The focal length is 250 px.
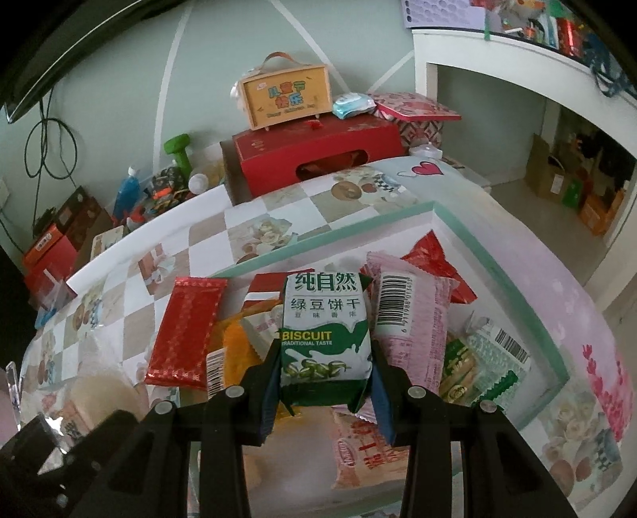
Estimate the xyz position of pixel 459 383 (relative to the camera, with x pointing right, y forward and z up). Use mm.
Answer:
(87, 128, -65)

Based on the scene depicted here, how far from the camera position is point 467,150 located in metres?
0.824

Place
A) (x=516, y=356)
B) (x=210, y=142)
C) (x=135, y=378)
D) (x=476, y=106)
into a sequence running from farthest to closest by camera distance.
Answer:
(x=476, y=106) > (x=210, y=142) > (x=135, y=378) > (x=516, y=356)

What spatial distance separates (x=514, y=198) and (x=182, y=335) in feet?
4.935

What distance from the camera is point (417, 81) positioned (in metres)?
0.503

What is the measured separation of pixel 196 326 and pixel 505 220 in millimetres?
383

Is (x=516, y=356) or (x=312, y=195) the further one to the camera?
(x=312, y=195)

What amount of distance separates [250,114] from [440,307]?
1.770 feet

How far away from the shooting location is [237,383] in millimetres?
140

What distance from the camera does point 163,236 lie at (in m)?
0.342

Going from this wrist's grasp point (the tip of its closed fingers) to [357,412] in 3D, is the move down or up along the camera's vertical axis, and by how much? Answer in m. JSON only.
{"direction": "down", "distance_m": 0.029}

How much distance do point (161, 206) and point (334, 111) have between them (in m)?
0.454

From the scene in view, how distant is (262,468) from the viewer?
142 mm

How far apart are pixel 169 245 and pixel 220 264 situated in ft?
0.379

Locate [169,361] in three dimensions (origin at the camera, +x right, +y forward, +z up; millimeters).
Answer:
(-126, 166, -66)

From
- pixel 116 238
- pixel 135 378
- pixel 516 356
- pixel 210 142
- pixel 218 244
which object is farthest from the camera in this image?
pixel 210 142

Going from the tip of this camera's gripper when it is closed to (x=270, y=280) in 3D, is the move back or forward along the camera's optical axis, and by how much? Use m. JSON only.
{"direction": "forward", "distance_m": 0.089}

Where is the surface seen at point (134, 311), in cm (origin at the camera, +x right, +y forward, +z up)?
(-25.0, 25.5, -4.0)

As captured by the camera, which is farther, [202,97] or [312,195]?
[202,97]

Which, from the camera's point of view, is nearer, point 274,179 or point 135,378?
point 135,378

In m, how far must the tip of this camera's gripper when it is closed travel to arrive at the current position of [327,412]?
0.070

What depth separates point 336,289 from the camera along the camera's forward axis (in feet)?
0.398

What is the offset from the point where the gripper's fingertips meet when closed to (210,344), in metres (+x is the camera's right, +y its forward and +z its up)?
(-0.094, 0.054, -0.016)

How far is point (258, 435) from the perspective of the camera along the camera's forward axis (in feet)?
0.211

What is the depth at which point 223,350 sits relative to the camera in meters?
0.158

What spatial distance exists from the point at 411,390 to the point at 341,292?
5.9 cm

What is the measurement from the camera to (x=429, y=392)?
77 millimetres
